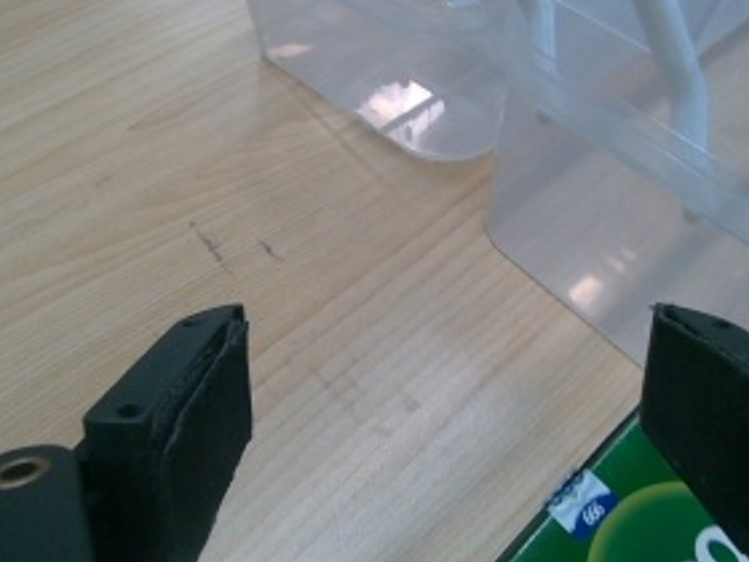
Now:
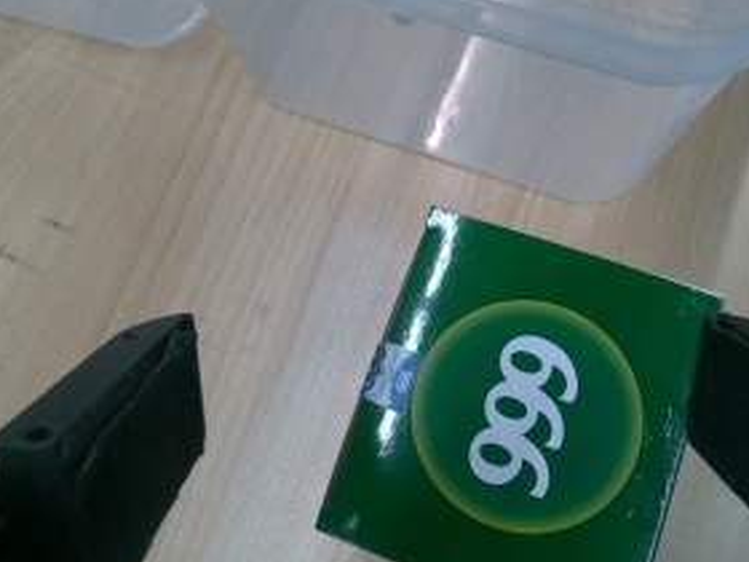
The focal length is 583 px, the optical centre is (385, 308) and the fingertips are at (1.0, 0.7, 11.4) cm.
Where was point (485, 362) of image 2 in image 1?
[680, 535]
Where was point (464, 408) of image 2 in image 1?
out of view
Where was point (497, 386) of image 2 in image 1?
out of view
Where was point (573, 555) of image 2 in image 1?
out of view
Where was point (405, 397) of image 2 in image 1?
[589, 530]
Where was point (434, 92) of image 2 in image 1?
[648, 290]
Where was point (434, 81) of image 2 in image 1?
[654, 278]
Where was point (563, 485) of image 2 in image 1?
out of view
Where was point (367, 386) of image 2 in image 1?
[554, 502]
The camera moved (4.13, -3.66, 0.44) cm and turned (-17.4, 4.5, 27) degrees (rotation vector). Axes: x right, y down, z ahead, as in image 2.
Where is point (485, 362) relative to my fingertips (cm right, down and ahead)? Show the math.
Match in image 1: (680, 535)
Lens distortion: small
Without the rotation = (680, 535) rotated by (17.4, -4.5, -27) degrees = (643, 215)
Shift in x = 643 - 485 = 158 px
Pixels from centre = 643 - 385 = 258 px
Depth = (focal length * move right - pixels from centre * move ahead) / shift = (583 * 4.13 - 258 * 0.44) / 158 = (2407.79 - 113.52) / 158 = 2294.27 / 158 = 14.5 cm
Right of the camera = (x - centre x) * depth / focal length = (485 - 385) * 14.5 / 583 = 2.5 cm
Down from the camera = (y - centre y) * depth / focal length = (362 - 308) * 14.5 / 583 = 1.3 cm
Offset = (right, down, depth) - fingertips = (2.5, 1.3, 14.5) - (1.0, 0.7, 11.4) = (1.5, 0.6, 3.1) cm
Between the fingers? no
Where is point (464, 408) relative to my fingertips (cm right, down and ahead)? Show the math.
Match in image 1: out of view, so can't triangulate
Depth by eye: about 14.0 cm
Right of the camera = (x - centre x) * depth / focal length = (464 - 385) * 14.0 / 583 = 1.9 cm
Down from the camera = (y - centre y) * depth / focal length = (408 - 308) * 14.0 / 583 = 2.4 cm
Offset = (right, down, depth) - fingertips = (1.9, 2.4, 14.0) - (1.0, 0.7, 11.4) = (0.9, 1.7, 2.6) cm
Between the fingers? no
